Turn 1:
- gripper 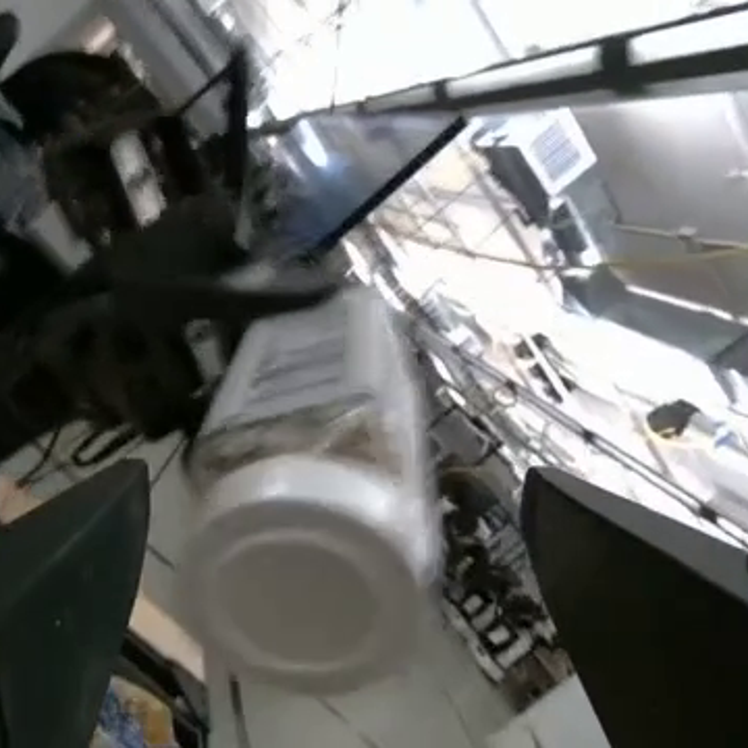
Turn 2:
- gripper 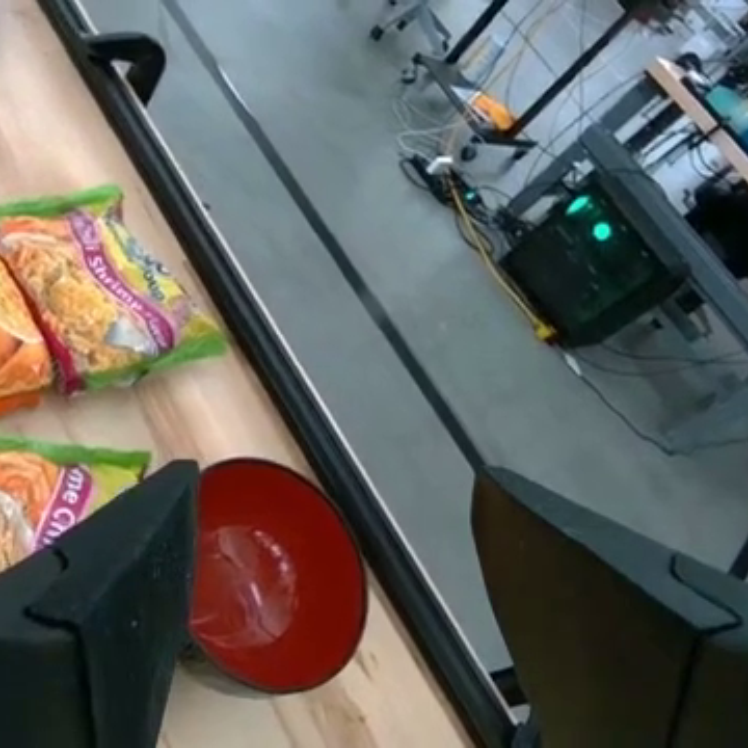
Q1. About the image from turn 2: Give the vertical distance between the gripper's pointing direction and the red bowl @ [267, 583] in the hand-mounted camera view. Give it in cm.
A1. Down: 17.0 centimetres

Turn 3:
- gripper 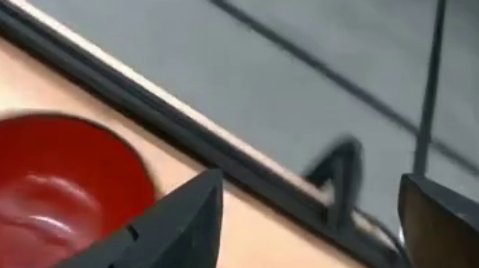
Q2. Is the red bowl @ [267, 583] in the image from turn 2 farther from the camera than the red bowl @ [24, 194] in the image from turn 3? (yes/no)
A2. Yes

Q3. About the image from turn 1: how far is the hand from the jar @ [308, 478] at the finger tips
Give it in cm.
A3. 0.7 centimetres

